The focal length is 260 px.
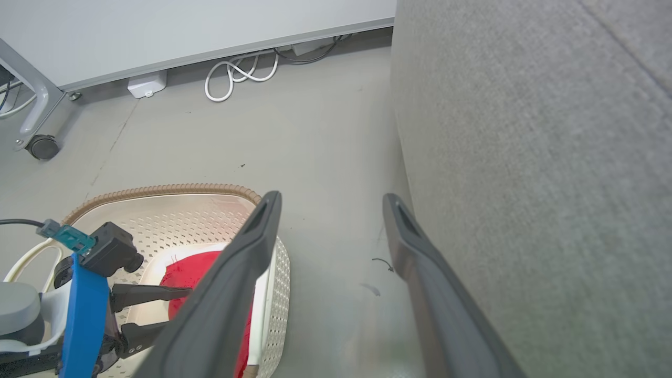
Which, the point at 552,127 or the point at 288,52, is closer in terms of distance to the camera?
the point at 552,127

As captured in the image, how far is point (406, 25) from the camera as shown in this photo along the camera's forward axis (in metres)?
0.265

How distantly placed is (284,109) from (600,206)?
0.574 meters

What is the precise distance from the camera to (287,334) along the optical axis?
0.350 meters

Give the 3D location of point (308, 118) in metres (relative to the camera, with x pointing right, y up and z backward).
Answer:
(-0.054, 0.151, -0.560)

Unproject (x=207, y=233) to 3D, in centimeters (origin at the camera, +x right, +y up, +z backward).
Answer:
(-19.0, -7.0, -38.4)

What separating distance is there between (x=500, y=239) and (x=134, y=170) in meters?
0.678

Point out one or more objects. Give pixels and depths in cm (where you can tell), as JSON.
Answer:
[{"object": "small white box", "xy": [147, 84], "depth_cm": 67.6}, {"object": "basket", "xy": [168, 190], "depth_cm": 30.6}, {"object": "seat", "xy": [525, 158], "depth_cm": 10.6}, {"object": "caster wheel", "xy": [42, 147]}]

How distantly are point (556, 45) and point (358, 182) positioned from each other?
367 millimetres

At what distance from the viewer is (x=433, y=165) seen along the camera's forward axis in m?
0.204

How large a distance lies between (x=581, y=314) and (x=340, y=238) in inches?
13.49

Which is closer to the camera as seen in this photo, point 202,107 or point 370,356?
point 370,356

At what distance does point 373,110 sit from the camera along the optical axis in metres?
0.546

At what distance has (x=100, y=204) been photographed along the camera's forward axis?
316 millimetres

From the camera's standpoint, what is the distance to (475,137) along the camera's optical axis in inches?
5.44

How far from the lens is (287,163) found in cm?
50.5

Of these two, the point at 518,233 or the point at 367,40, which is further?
the point at 367,40

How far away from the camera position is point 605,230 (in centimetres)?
7.6
